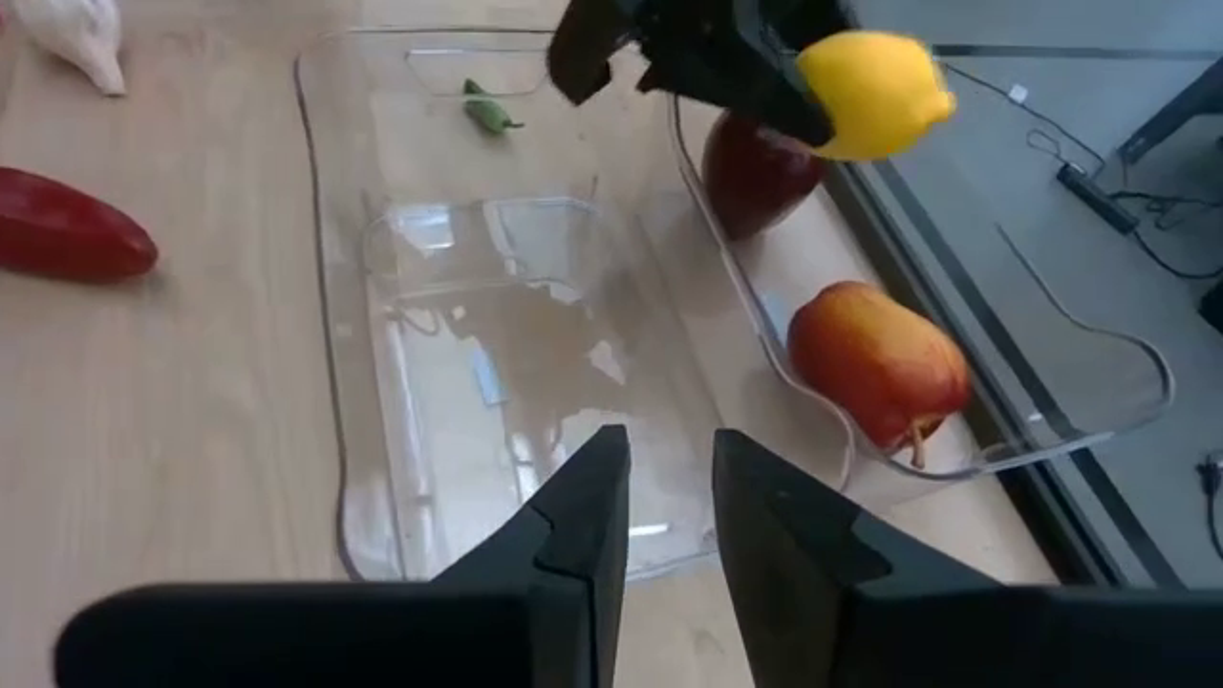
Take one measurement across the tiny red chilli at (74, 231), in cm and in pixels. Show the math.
Actual size ≈ 4.1 cm
Endpoints: (64, 278), (83, 194)
Size in the image = sqrt((83 - 64)^2 + (278 - 194)^2) = 86 px
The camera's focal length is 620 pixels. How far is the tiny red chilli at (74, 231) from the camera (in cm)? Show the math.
Depth = focal length * actual size / size in the image = 620 * 4.1 / 86 = 29.6 cm
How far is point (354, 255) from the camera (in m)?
0.339
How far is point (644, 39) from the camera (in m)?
0.237
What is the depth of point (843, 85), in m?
0.244
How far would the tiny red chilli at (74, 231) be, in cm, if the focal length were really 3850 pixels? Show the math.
Depth = focal length * actual size / size in the image = 3850 * 4.1 / 86 = 183.5 cm
